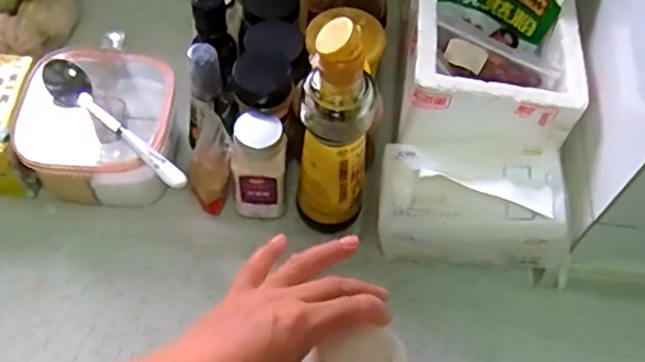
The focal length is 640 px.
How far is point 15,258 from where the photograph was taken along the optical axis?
2.017 feet

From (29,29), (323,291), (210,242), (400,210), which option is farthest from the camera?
(29,29)

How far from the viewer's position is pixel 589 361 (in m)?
0.586

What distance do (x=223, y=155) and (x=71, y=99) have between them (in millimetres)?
145

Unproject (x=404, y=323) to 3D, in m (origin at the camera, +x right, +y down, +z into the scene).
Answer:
(0.076, 0.132, 0.598)

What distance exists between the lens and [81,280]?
60.4 cm

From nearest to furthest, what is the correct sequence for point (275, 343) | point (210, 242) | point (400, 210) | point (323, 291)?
point (275, 343)
point (323, 291)
point (400, 210)
point (210, 242)

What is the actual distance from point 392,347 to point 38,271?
0.376m

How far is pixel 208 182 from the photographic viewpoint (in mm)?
610

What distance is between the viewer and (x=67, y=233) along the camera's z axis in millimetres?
626

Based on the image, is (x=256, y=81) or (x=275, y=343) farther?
(x=256, y=81)

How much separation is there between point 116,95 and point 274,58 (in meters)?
0.164

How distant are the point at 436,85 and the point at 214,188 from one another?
8.91 inches

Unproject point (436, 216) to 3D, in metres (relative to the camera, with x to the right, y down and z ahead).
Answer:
(0.099, 0.031, 0.561)

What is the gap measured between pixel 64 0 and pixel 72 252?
30.0 cm

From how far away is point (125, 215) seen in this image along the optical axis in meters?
0.637

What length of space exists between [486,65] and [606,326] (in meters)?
0.267

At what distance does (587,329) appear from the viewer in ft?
1.963

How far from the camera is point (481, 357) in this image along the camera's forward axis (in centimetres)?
59.0

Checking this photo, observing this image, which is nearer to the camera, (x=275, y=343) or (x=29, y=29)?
(x=275, y=343)

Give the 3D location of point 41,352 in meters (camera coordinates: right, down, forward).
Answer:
(-0.249, 0.152, 0.569)

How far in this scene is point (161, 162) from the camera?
54.9 centimetres
